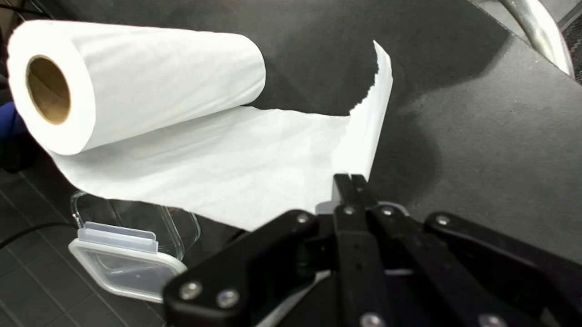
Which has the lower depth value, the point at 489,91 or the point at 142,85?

The point at 142,85.

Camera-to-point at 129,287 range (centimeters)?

49.3 cm.

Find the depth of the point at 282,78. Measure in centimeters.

35.2 cm.

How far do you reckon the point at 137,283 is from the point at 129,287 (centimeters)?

2.4 cm.

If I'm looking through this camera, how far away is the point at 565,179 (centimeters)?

28.3 cm.

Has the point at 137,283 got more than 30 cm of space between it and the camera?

Yes.

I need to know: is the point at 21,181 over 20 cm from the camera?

Yes.

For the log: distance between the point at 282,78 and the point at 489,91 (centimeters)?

19.3 cm.

